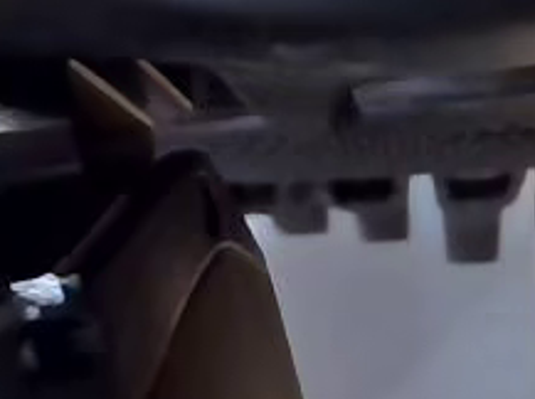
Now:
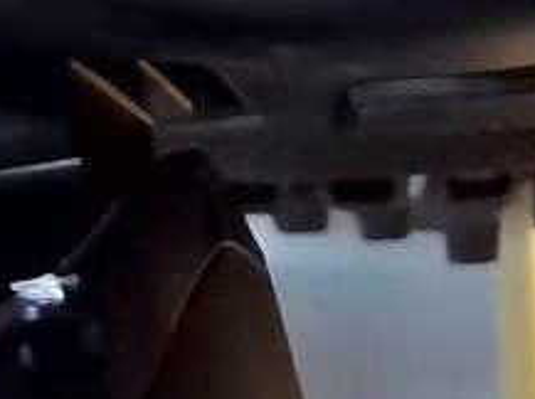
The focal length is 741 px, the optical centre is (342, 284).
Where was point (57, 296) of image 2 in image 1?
on the gripper
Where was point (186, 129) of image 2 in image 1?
on the gripper
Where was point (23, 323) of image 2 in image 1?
on the gripper
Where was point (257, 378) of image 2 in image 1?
on the gripper
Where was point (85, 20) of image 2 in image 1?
on the gripper
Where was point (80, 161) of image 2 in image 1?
on the gripper
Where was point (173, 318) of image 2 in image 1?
on the gripper
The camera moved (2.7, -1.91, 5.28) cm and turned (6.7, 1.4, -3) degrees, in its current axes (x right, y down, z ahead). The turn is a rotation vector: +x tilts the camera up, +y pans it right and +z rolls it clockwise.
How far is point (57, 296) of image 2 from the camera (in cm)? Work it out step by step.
In image 1: it moves with the camera, so can't triangulate
Depth by eye ≈ 5.2 cm
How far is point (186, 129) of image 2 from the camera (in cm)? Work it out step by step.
In image 1: it moves with the camera, so can't triangulate
Depth by eye ≈ 8.0 cm
